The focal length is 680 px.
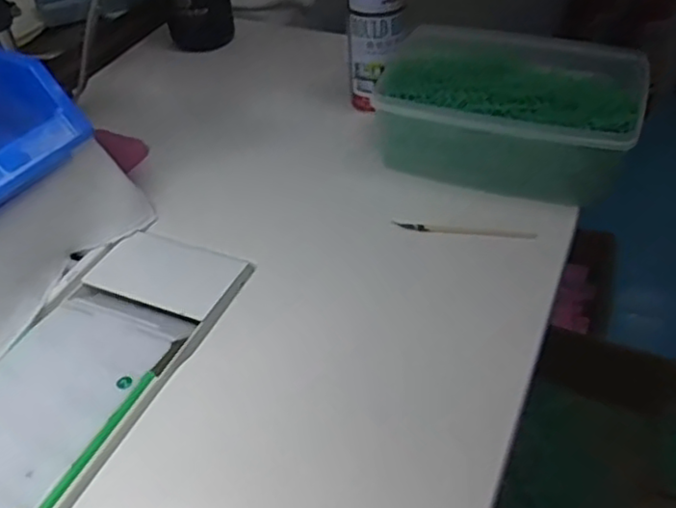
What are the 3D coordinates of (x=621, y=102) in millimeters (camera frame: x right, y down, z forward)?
(267, -142, 631)

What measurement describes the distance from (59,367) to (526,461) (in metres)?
0.47

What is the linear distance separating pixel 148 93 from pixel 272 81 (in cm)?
17.7

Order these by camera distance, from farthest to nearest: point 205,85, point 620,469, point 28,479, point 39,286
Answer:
1. point 205,85
2. point 620,469
3. point 39,286
4. point 28,479

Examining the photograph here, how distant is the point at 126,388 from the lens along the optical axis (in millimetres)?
506

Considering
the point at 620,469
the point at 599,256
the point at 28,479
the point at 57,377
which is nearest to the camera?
the point at 28,479

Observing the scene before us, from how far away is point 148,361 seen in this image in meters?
0.53

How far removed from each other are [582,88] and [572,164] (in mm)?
106

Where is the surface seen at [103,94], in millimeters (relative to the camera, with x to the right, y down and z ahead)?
(-331, -224, 960)

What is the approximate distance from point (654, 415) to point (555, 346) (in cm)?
13.0

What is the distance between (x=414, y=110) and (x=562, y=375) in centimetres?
38.3

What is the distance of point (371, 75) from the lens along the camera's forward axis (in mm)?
758

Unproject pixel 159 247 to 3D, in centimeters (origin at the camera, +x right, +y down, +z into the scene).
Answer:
(-17.1, -0.7, 65.1)

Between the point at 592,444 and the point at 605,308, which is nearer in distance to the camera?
the point at 592,444

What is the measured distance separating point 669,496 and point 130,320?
0.55 metres

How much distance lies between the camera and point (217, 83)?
980 mm

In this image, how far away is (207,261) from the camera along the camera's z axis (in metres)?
0.62

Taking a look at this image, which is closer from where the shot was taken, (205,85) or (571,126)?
(571,126)

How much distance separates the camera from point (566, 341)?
0.78 m

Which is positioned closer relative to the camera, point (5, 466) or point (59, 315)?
point (5, 466)

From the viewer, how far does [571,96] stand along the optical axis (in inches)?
25.62

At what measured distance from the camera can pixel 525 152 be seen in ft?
2.00

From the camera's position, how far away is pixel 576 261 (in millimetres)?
1420
